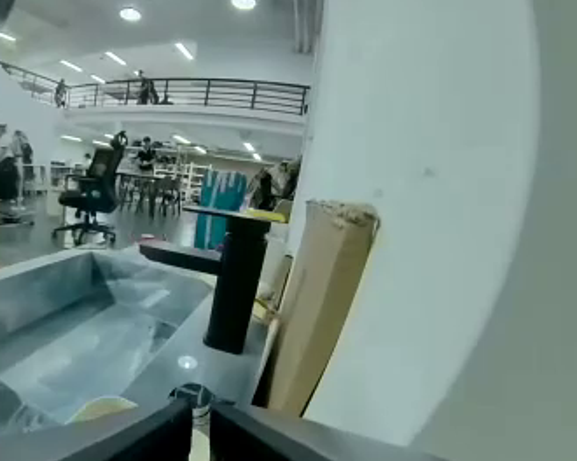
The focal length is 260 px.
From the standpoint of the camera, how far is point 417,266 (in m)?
0.10

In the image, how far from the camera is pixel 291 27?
17.268ft

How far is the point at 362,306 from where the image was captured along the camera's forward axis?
5.60 inches

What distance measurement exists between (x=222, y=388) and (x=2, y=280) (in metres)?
0.43

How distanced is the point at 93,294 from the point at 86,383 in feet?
1.03

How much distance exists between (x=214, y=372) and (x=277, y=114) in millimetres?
6169

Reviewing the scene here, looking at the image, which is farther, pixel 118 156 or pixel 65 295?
pixel 118 156

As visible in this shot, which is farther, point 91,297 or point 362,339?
point 91,297

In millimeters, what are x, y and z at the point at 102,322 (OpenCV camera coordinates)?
(-386, 195, 436)

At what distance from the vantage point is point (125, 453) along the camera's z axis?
4.5 centimetres

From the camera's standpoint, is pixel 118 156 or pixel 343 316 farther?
pixel 118 156

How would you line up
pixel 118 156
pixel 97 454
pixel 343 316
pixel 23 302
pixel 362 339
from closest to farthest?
pixel 97 454
pixel 362 339
pixel 343 316
pixel 23 302
pixel 118 156

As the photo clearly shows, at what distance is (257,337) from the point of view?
367 millimetres

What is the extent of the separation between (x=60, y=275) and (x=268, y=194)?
16.912 feet

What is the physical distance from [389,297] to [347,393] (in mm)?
52

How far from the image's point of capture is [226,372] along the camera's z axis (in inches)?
10.64

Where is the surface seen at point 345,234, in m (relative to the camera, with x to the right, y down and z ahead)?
(0.032, 0.002, 0.153)

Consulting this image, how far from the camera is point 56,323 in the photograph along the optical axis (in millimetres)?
364

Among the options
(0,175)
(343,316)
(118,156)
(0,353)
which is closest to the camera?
(343,316)

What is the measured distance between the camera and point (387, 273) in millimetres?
126

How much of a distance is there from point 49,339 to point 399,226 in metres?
0.55

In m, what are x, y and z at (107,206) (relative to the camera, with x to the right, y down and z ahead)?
(-1.722, -0.279, 2.141)

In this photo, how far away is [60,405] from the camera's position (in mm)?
218
